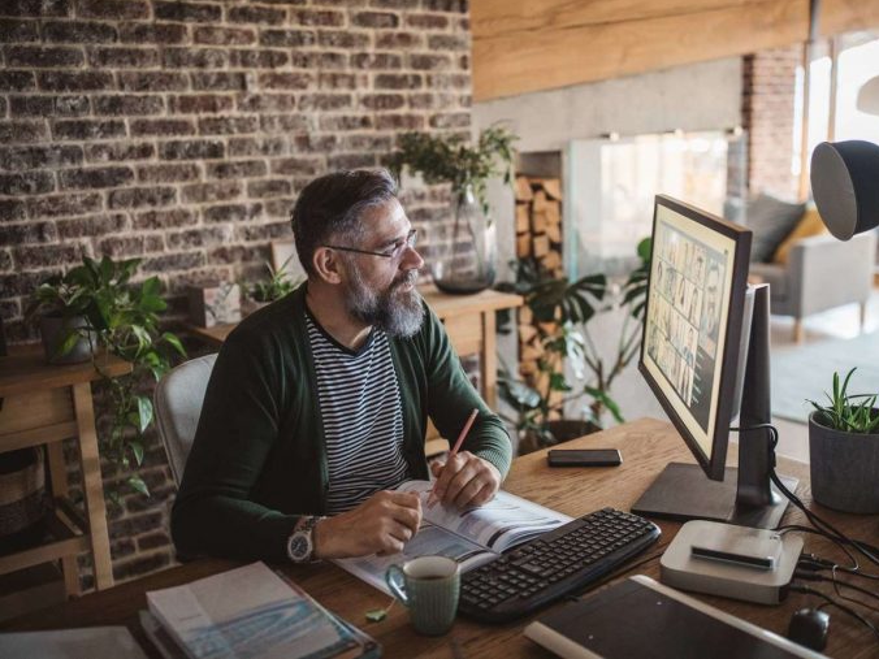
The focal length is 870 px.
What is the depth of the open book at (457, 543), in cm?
141.5
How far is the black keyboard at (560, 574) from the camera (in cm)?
127.7
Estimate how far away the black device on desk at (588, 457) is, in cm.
176.1
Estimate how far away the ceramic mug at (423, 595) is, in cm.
112.7
